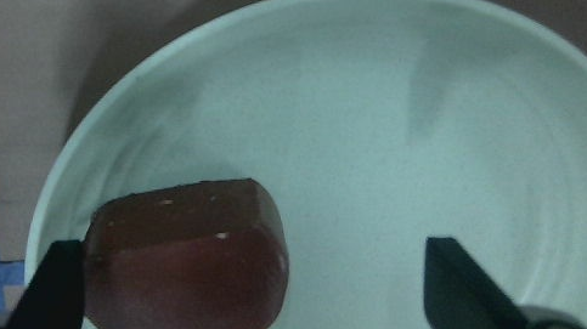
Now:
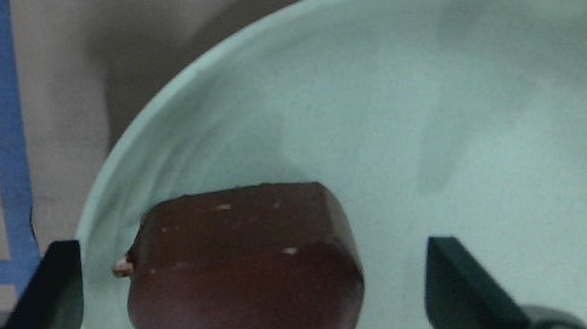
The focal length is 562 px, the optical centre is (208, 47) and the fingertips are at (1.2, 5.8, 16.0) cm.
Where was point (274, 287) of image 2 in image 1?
[207, 269]
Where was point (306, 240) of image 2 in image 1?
[236, 227]
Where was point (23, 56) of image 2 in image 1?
out of view
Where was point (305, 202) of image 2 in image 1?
[238, 194]
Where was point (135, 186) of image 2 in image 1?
[85, 187]
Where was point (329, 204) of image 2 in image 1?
[260, 196]
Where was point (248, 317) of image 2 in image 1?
[185, 297]
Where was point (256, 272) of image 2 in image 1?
[191, 256]
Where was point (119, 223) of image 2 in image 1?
[71, 222]
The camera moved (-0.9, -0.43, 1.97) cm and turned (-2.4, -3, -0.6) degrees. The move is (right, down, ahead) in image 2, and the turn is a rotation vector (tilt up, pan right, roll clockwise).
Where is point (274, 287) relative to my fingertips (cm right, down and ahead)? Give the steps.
Match in image 1: (207, 269)
Lens distortion: small
With the camera's turn undone = (207, 269) rotated by (2.4, 3, 0.6) degrees = (234, 243)
Disparity in y = 243 - 287 = -44 px
Pixels from centre = 243 - 47 = 196 px
Depth = (focal length × move down - pixels from centre × move ahead) / disparity = (562 × (-0.43) - 196 × 1.97) / (-44) = (-241.66 - 386.12) / (-44) = -627.78 / (-44) = 14.3 cm
Right of the camera = (x - centre x) × depth / focal length = (274 - 208) × 14.3 / 562 = 1.7 cm
Down from the camera = (y - centre y) × depth / focal length = (287 - 47) × 14.3 / 562 = 6.1 cm
From the fingertips = (right, down, depth) - fingertips = (1.7, 6.1, 14.3) - (1.2, 5.8, 16.0) = (0.5, 0.3, -1.7) cm
Between the fingers? yes
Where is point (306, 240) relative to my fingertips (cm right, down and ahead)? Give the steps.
Match in image 1: (236, 227)
Lens distortion: small
With the camera's turn undone = (236, 227) rotated by (2.4, 3, 0.6) degrees = (263, 202)
Disparity in x = 263 - 306 = -43 px
Pixels from centre = 263 - 208 = 55 px
Depth = (focal length × move right - pixels from centre × move ahead) / disparity = (562 × (-0.9) - 55 × 1.97) / (-43) = (-505.8 - 108.35) / (-43) = -614.15 / (-43) = 14.3 cm
Right of the camera = (x - centre x) × depth / focal length = (306 - 208) × 14.3 / 562 = 2.5 cm
Down from the camera = (y - centre y) × depth / focal length = (240 - 47) × 14.3 / 562 = 4.9 cm
From the fingertips = (right, down, depth) - fingertips = (2.5, 4.9, 14.3) - (1.2, 5.8, 16.0) = (1.3, -0.9, -1.7) cm
Between the fingers? maybe
